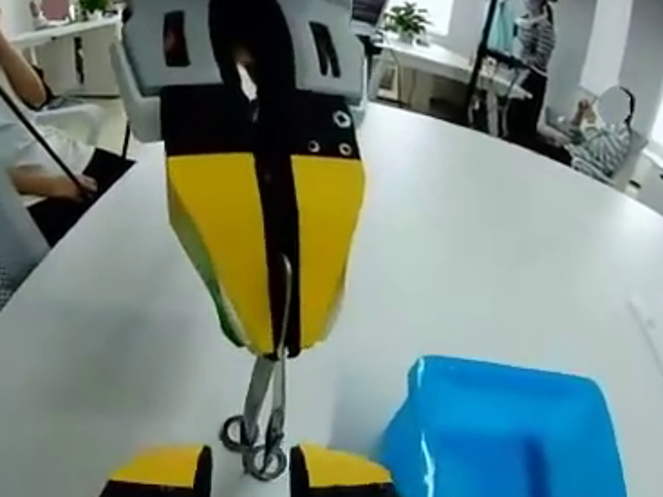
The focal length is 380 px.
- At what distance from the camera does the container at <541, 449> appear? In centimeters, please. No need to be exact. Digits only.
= 18
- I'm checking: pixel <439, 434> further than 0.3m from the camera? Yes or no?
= no
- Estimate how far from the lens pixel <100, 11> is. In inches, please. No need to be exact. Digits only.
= 99
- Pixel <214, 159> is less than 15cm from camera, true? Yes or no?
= yes
